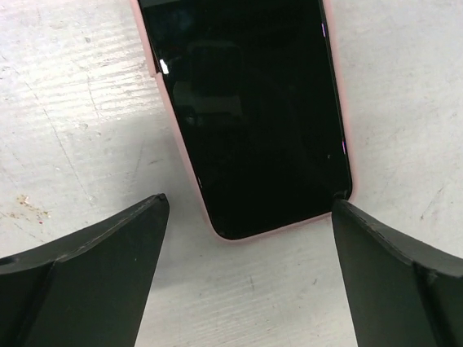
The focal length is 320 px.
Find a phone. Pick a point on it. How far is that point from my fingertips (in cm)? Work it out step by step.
Where the fingertips would meet: pixel (248, 205), depth ≈ 14.9 cm
Phone: pixel (241, 56), depth ≈ 13.6 cm
Forward = object depth − fingertip depth = 13.6 − 14.9 = -1.3 cm
Right of the fingertips ≈ -0.2 cm
Down from the fingertips ≈ -6.5 cm
Total distance = √(forward² + right² + down²) = √((-1.3)² + (-0.2)² + (-6.5)²) = 6.6 cm
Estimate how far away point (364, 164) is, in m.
0.164
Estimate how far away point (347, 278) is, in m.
0.126
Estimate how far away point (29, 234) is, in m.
0.146
